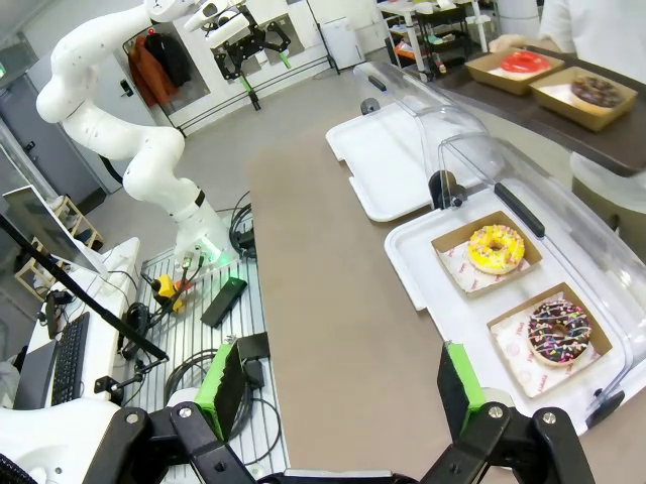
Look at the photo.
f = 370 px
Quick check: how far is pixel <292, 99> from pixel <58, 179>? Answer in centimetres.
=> A straight line from pixel <292, 99> to pixel <58, 179> would be 311.4 cm long.
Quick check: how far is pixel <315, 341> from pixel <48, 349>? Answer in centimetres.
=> A straight line from pixel <315, 341> to pixel <48, 349> would be 99.3 cm long.
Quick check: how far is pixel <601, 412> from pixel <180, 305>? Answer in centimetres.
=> A straight line from pixel <601, 412> to pixel <180, 305> would be 102.0 cm long.
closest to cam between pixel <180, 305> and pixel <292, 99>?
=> Of pixel <180, 305> and pixel <292, 99>, the lower depth value goes to pixel <180, 305>.
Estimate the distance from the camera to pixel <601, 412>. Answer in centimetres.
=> Measured from the camera, pixel <601, 412> is 30.5 cm away.
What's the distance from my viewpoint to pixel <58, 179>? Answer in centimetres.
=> Pixel <58, 179> appears at a camera distance of 370.3 cm.
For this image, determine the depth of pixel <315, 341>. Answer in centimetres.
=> The photo places pixel <315, 341> at a depth of 59.2 cm.
